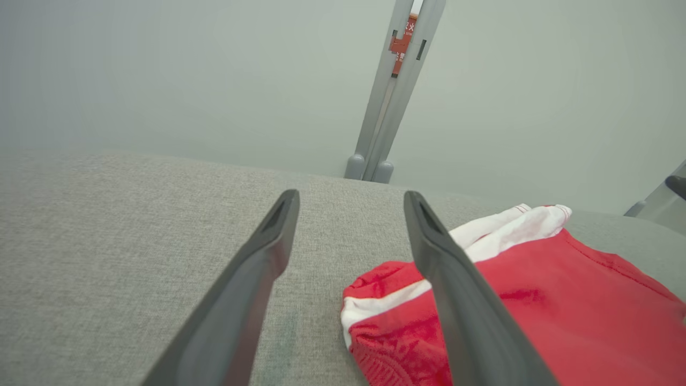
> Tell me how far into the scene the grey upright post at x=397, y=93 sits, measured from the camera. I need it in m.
0.523 metres
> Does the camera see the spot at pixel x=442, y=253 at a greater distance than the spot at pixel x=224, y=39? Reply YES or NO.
NO
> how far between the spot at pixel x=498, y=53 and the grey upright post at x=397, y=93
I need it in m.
0.198 metres
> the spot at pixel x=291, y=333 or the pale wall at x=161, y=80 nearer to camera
the spot at pixel x=291, y=333
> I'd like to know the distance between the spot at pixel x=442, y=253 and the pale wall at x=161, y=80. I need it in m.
0.570 metres
